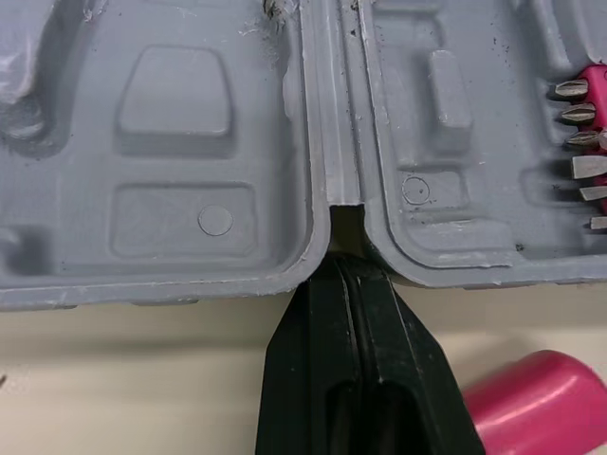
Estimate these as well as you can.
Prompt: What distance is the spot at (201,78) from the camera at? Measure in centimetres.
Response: 10.1 centimetres

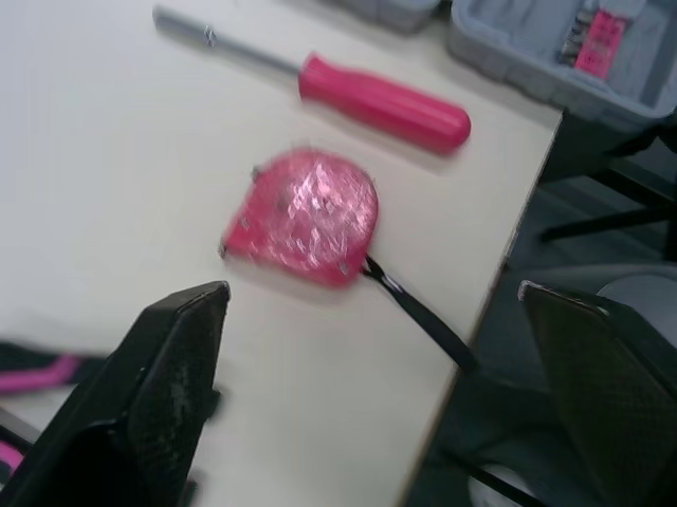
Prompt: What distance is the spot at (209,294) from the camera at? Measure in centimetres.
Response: 8.7 centimetres

